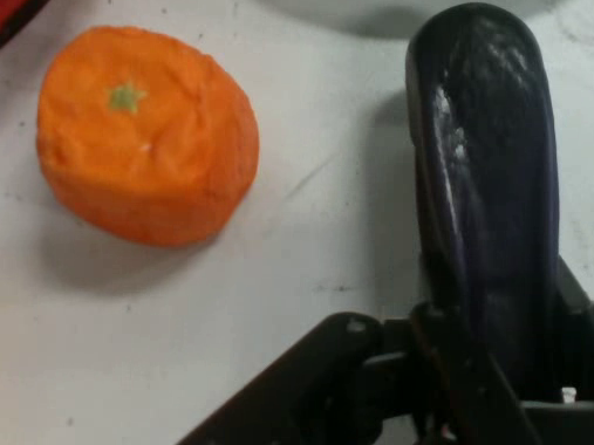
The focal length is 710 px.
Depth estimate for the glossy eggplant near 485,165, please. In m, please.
Its depth is about 0.167 metres.
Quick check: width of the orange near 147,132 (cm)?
That'd be about 6.2 centimetres.
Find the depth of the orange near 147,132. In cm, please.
That's 18.2 centimetres.
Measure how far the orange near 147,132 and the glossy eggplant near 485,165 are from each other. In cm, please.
8.6 centimetres
